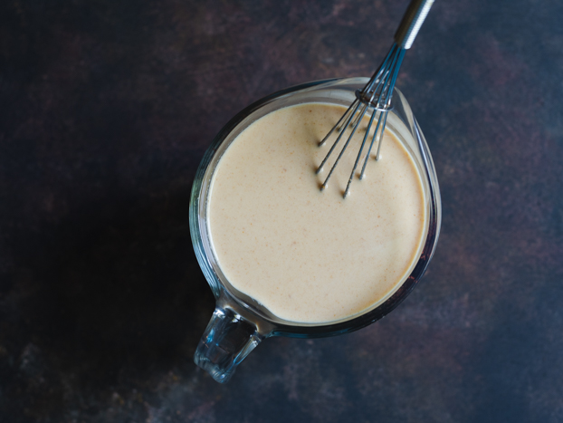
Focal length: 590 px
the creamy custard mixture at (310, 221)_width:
4.7 in
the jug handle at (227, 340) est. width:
1.1 in
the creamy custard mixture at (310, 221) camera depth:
12.4 in
